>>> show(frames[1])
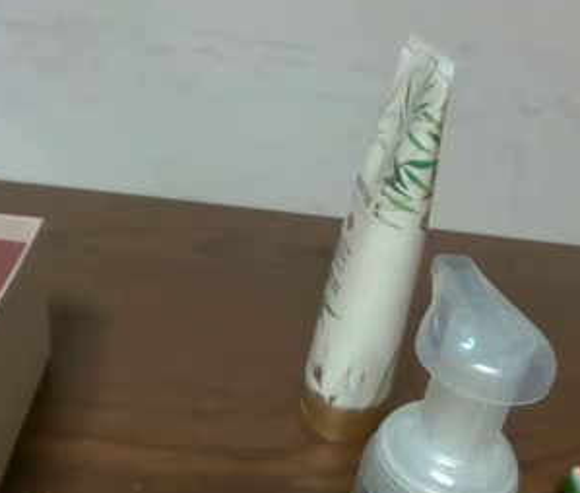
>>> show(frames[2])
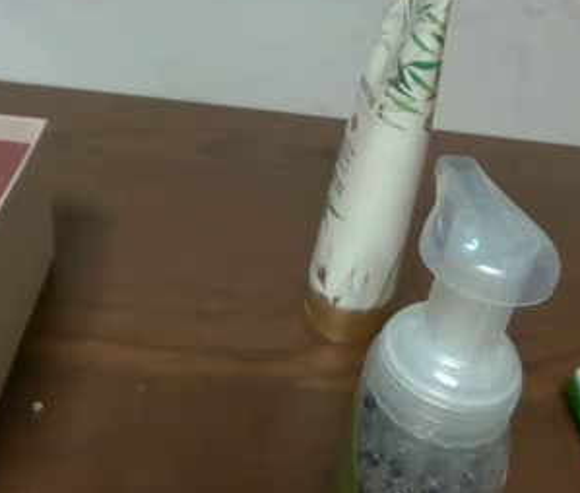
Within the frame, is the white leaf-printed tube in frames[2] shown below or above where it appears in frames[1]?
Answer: Above
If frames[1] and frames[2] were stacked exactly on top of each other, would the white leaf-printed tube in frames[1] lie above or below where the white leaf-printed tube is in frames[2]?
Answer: Below
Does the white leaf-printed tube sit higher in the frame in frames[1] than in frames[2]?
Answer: No
